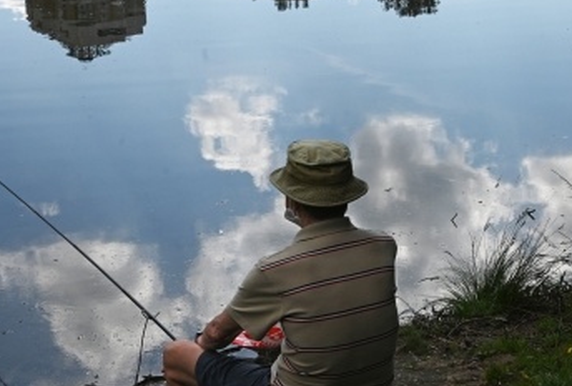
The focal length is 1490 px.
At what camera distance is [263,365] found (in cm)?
465

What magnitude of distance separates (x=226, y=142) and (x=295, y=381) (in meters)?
6.61

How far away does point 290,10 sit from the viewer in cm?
1583

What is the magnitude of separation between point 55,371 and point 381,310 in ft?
10.2

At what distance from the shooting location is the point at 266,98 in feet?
38.9

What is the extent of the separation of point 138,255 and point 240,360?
4.04m

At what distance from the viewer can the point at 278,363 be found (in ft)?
13.7

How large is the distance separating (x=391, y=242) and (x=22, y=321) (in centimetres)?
368

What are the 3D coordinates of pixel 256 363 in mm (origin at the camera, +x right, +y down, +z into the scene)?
(-89, 519, 4546)

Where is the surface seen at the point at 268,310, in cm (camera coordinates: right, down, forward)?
(-5, 31, 400)

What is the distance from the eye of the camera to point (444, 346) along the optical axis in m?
6.46

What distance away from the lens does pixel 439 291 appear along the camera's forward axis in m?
7.59

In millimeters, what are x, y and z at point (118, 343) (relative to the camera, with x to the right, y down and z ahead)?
(-806, 726, 7162)

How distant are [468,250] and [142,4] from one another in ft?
29.0

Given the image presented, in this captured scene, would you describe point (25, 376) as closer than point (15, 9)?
Yes

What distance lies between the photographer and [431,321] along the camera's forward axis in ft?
22.5

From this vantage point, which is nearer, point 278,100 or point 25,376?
point 25,376

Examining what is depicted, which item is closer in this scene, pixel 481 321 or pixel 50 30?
pixel 481 321

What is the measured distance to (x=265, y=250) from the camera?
27.1ft

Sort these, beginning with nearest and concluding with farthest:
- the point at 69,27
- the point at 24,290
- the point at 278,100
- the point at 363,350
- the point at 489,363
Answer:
the point at 363,350
the point at 489,363
the point at 24,290
the point at 278,100
the point at 69,27

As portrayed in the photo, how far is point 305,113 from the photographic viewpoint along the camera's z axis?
11.3 m

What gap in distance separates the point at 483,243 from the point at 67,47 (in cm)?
696

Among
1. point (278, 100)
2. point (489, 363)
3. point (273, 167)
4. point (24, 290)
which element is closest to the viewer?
point (489, 363)
